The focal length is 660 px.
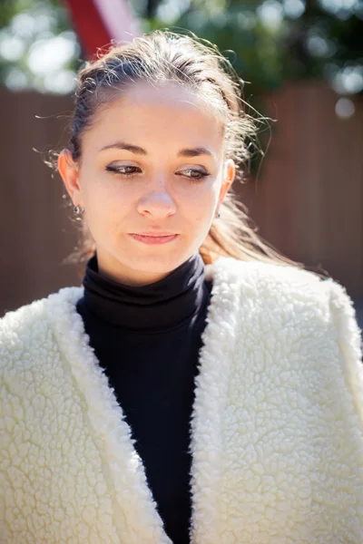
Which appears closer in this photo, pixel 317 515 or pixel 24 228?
pixel 317 515

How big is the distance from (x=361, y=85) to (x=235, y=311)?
20.1ft

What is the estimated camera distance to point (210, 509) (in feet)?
4.62

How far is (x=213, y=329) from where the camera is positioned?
63.5 inches

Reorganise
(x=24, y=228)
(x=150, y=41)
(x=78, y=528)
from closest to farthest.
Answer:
(x=78, y=528) → (x=150, y=41) → (x=24, y=228)

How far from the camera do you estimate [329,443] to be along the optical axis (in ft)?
4.94

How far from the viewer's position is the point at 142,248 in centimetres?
149

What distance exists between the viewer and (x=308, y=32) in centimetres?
1122

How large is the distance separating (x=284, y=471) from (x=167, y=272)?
20.7 inches

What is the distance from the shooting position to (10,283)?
5.65 m

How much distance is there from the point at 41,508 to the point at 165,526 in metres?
0.27

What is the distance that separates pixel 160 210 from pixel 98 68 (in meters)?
0.44

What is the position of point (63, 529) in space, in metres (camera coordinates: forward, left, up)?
(1.41, 0.25, -0.55)

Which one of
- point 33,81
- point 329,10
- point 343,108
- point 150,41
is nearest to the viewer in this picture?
point 150,41

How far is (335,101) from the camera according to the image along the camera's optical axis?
22.0 feet

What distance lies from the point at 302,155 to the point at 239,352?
5.25 m

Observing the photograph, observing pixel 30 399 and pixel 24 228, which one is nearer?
pixel 30 399

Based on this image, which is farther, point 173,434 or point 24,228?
point 24,228

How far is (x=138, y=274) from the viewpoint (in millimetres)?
1585

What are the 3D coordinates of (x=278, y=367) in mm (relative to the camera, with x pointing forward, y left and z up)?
(1573, -230, -228)

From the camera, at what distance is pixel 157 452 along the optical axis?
4.83 feet

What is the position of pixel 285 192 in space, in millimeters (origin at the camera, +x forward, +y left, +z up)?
(6512, -1024, 782)

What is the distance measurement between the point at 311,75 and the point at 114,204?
400 inches
